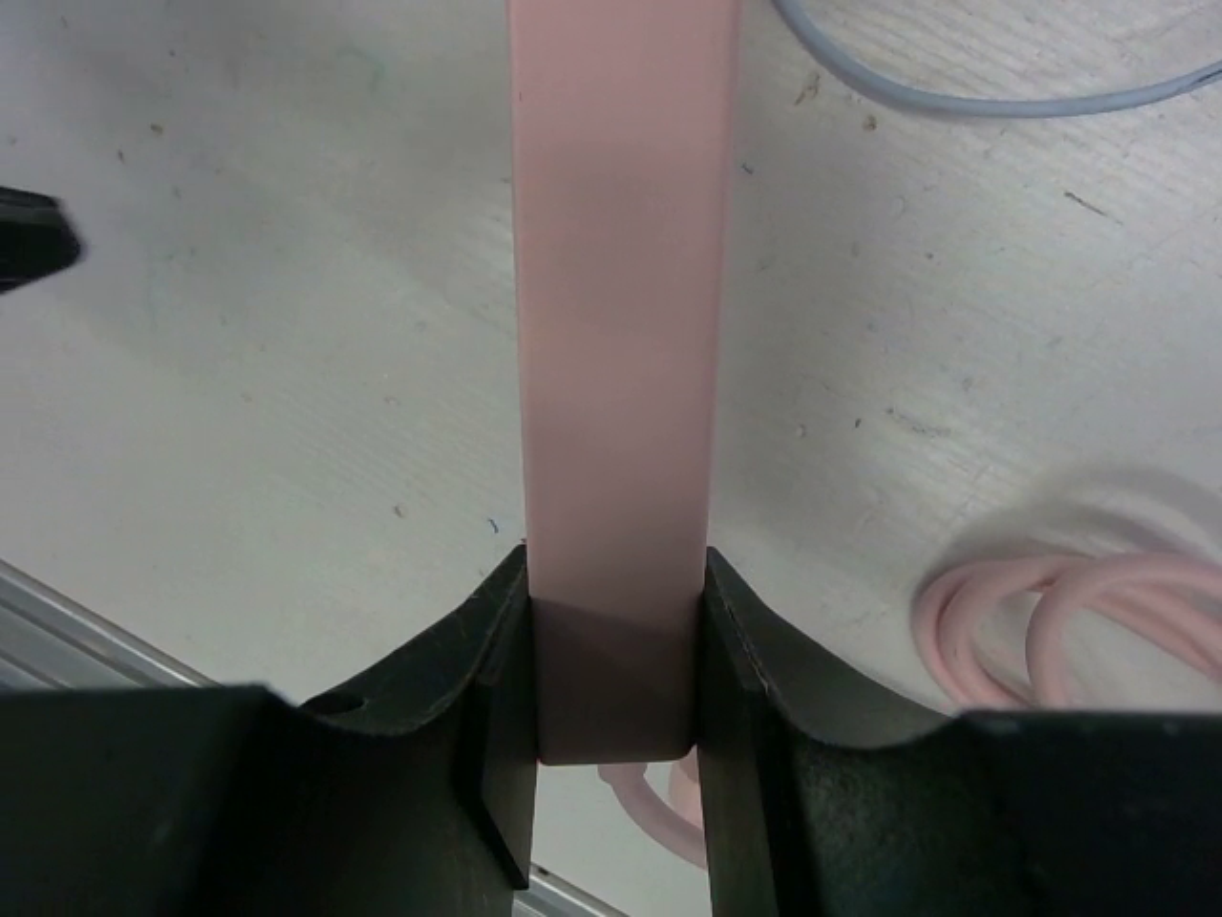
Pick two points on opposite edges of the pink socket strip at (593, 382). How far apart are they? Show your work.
Real span ≈ 2.5 cm
Endpoints: (522, 382), (713, 382)
Apparent span = 713 - 522 = 191 px
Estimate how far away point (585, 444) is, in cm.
10.3
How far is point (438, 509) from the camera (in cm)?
22.7
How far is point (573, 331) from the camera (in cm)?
9.7
